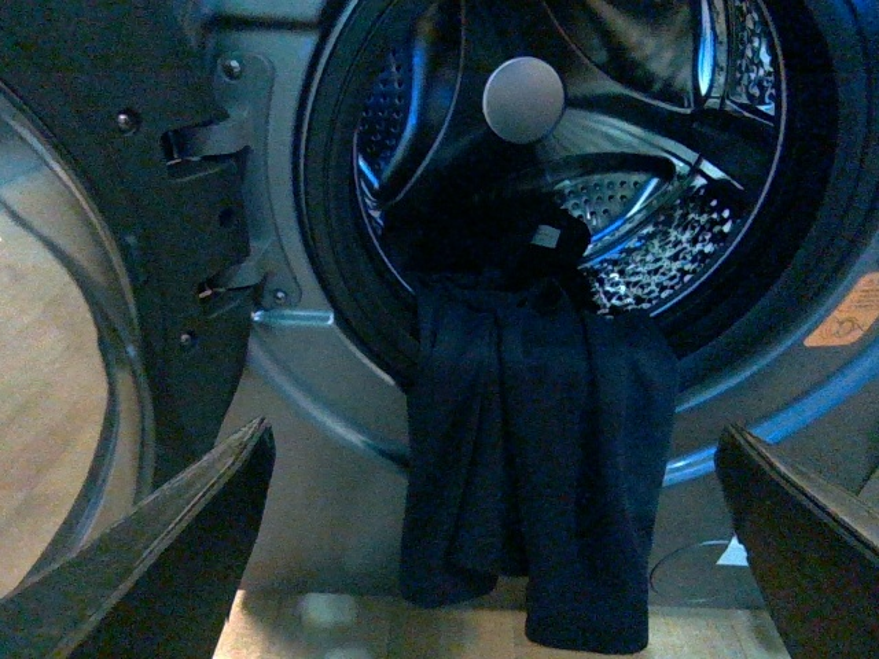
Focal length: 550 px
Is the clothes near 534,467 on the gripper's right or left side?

right

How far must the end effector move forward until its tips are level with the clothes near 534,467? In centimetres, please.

22 centimetres

